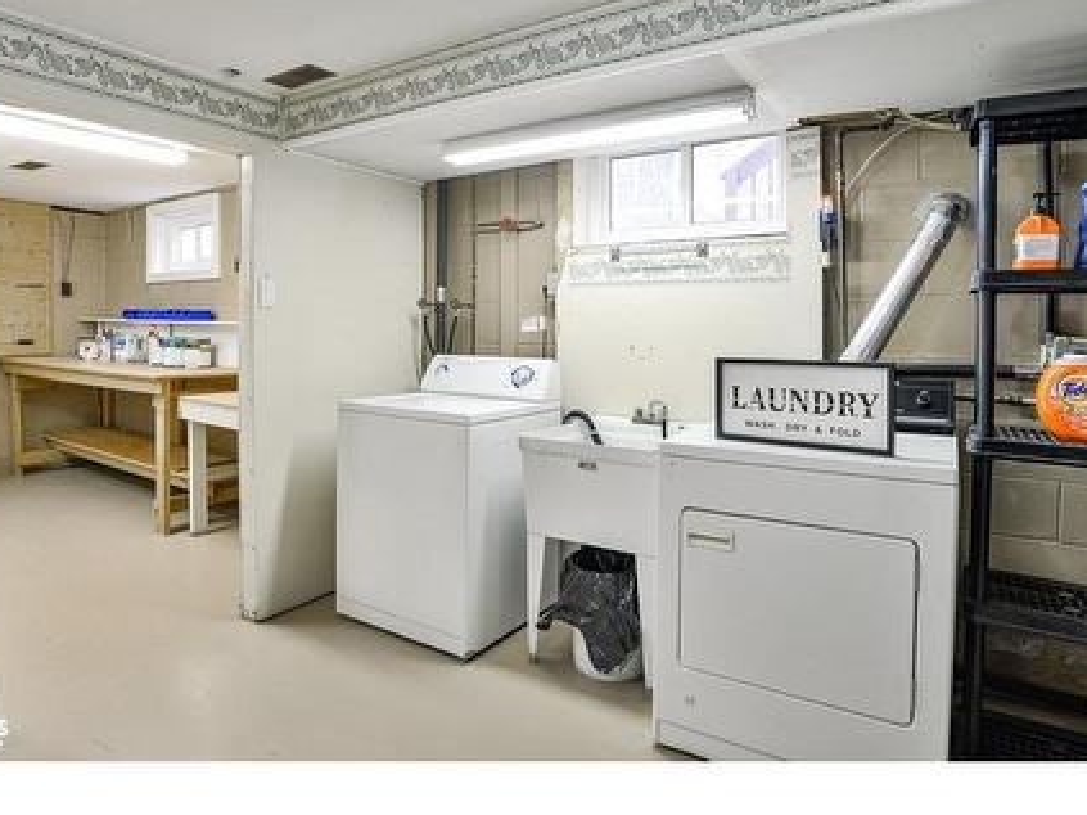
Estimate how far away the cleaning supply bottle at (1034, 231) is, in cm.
166.7
